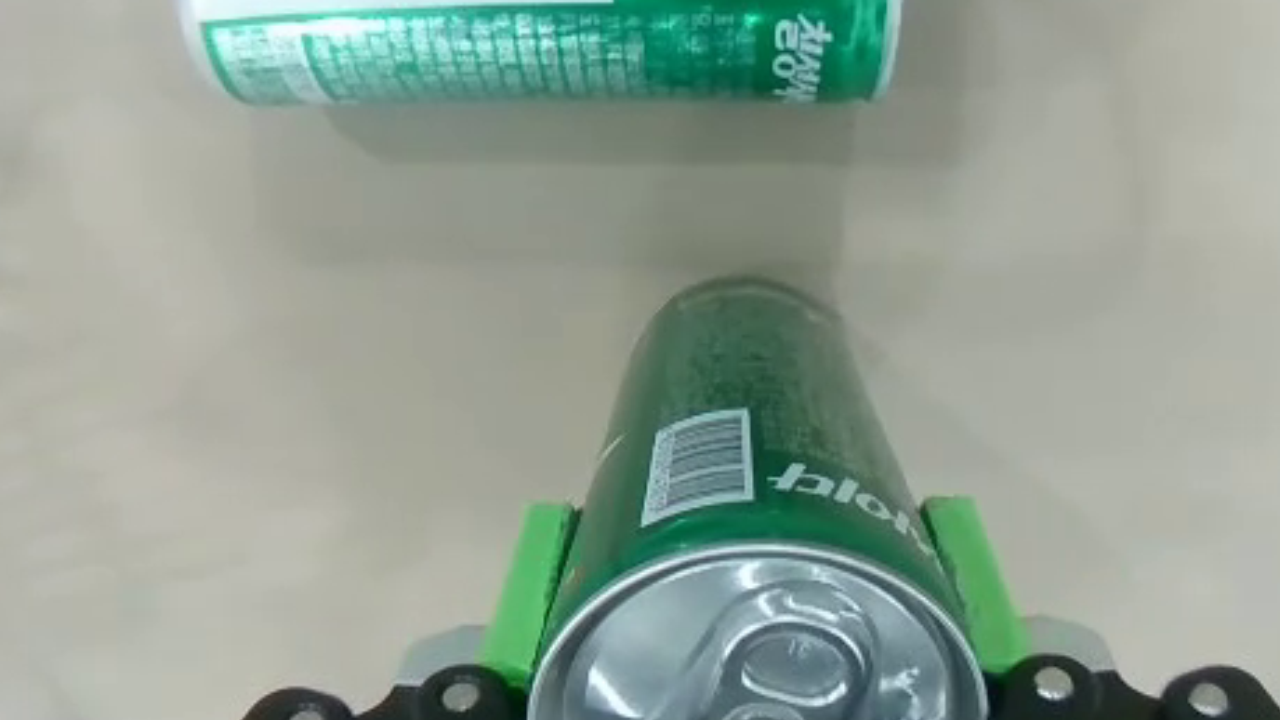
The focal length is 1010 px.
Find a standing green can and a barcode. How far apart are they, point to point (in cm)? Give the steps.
Standing green can: pixel (768, 411), depth ≈ 13.7 cm
Barcode: pixel (701, 456), depth ≈ 12.3 cm
Difference across the image ≈ 1.0 cm
Depth difference = 13.7 - 12.3 = 1.4 cm
Total distance = √(difference across the image² + depth difference²) = √(1.0² + 1.4²) = 1.7 cm
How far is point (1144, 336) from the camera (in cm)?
22.4
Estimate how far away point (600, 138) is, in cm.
21.8
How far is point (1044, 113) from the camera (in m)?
0.213
